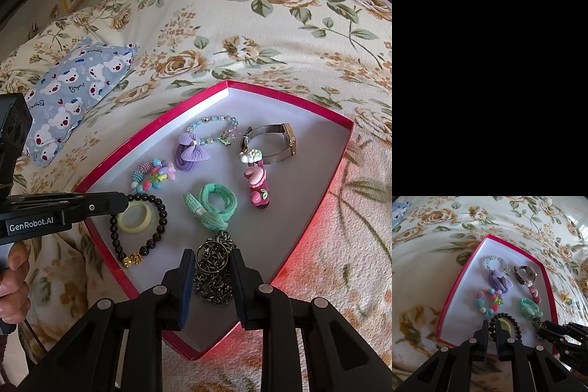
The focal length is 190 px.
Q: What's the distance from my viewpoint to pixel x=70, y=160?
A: 36.2 centimetres
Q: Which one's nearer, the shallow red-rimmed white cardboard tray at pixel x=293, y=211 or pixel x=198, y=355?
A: pixel x=198, y=355
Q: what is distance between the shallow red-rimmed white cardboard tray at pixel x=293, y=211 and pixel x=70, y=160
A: 45.4 centimetres
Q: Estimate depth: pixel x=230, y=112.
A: 25.1 centimetres
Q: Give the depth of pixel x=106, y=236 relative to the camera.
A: 16.9 centimetres
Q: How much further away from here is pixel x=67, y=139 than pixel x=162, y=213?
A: 30.2 centimetres
